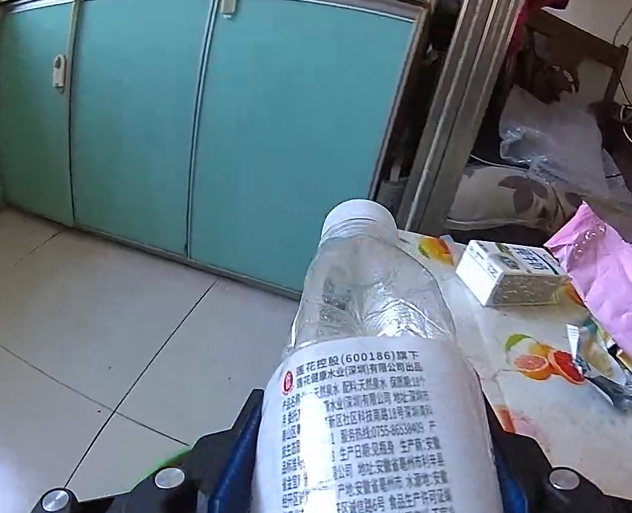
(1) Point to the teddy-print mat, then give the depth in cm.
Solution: not visible
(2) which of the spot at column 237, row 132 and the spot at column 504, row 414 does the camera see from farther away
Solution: the spot at column 237, row 132
